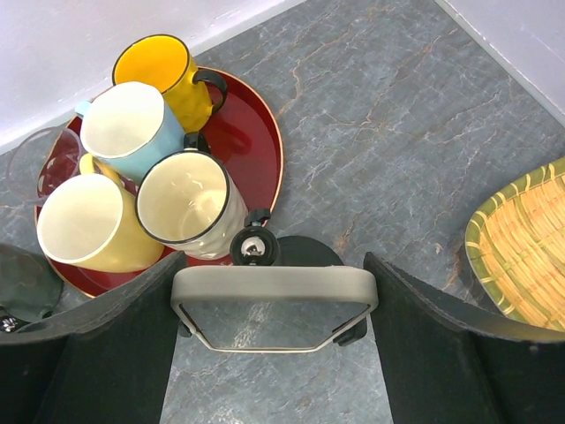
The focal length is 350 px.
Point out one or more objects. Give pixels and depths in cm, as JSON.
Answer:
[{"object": "black phone stand", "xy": [305, 251], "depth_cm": 34.3}, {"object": "grey case", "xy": [274, 284], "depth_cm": 11.3}]

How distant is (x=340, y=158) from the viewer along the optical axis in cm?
39.0

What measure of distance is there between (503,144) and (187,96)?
34.3 cm

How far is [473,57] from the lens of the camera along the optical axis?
40.8cm

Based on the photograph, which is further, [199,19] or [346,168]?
[199,19]

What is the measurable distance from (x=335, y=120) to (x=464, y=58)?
0.566ft

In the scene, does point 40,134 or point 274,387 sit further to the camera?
point 40,134

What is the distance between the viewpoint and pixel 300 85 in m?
0.435

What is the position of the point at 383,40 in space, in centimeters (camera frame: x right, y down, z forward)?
(13.2, -22.1, 43.9)

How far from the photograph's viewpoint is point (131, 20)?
17.42 inches

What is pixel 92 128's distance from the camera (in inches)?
12.37

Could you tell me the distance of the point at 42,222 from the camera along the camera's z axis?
0.297 m

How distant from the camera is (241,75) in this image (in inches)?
17.97

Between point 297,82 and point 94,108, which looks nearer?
point 94,108

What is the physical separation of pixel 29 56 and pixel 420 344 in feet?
1.761

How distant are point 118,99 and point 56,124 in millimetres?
241

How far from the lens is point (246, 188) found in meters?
0.390

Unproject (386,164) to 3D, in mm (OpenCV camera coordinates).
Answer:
(116, -53, 378)
